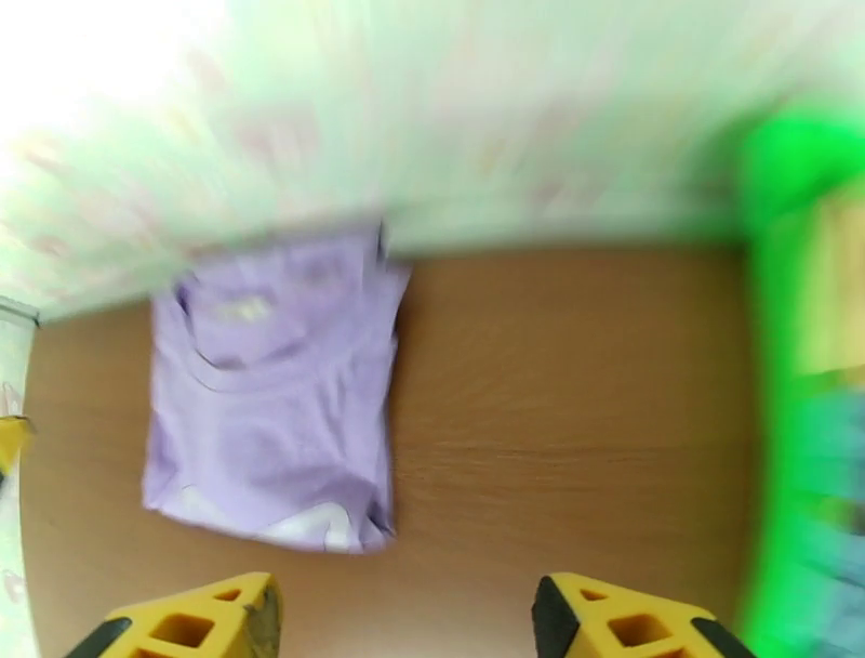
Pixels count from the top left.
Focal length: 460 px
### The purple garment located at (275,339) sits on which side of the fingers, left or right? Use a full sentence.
For alignment with the purple garment located at (275,339), the direction of travel is left.

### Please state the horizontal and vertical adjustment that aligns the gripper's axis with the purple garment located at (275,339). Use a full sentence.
The sideways and vertical offset from the gripper's axis to the purple garment located at (275,339) is 97 mm left and 34 mm down.

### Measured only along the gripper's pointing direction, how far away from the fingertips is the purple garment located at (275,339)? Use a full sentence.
Measured along the approach axis, the fingertips are short of the purple garment located at (275,339) by 199 mm.

